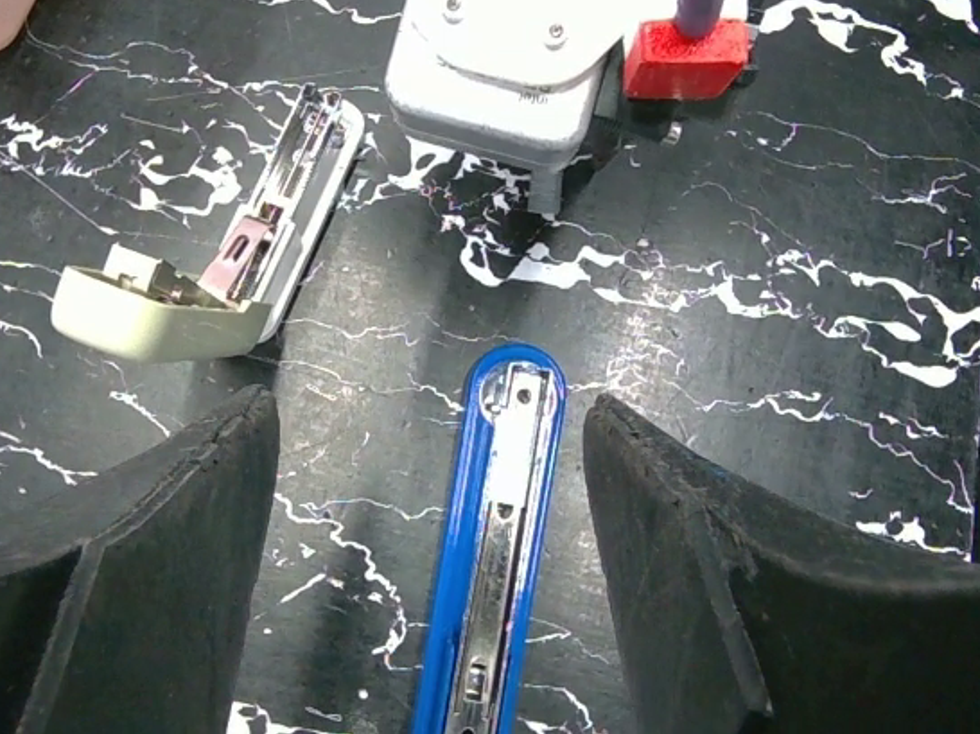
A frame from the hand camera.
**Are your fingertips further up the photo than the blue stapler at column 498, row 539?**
yes

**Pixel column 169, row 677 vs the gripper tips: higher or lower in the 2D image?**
lower

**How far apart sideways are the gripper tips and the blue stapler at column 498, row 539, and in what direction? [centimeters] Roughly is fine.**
2 to the right

